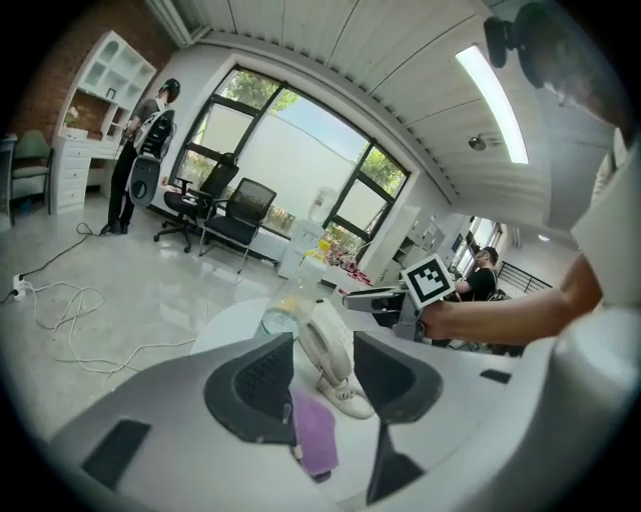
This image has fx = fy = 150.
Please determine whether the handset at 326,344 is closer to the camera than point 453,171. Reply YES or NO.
YES

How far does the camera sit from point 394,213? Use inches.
Estimated at 100.7 inches.

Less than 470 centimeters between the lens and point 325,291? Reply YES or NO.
YES

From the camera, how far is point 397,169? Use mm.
Its depth is about 2481 millimeters.

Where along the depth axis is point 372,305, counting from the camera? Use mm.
267 millimeters, roughly.

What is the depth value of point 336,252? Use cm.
I'd estimate 276.0 centimeters.

